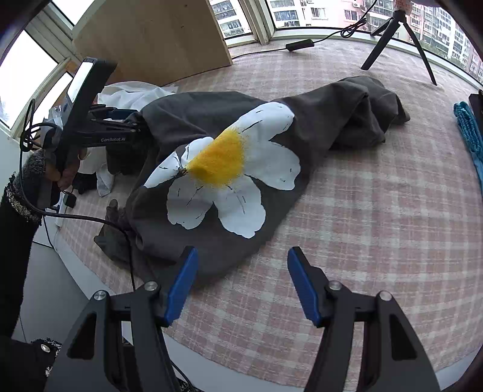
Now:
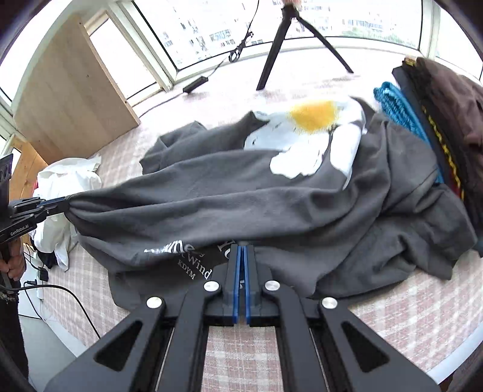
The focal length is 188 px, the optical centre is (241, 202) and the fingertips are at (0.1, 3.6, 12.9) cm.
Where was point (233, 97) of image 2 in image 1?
[339, 67]
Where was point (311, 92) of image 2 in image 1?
[405, 87]
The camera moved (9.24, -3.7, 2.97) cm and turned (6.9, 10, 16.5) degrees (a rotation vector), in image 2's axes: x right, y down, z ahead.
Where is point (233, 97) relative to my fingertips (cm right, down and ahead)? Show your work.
Same point in image 1: (339, 67)
Lens distortion: too large to triangulate
Depth by eye: about 27.8 cm
Right of the camera: about -1.3 cm
Down from the camera: about -17.5 cm
From the fingertips = (right, down, depth) - fingertips = (-1.3, -17.5, 27.8) - (0.1, 3.6, 12.9) = (-1.4, -21.1, 14.9) cm
Is that point where the fingertips would close? no
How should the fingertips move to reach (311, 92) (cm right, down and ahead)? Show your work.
Same point in image 1: (405, 87)
Lens distortion: too large to triangulate
Depth by eye: about 24.2 cm
Right of the camera: about 10.9 cm
Down from the camera: about -17.1 cm
From the fingertips = (right, down, depth) - fingertips = (10.9, -17.1, 24.2) - (0.1, 3.6, 12.9) = (10.8, -20.7, 11.3) cm
Is that point where the fingertips would close? no
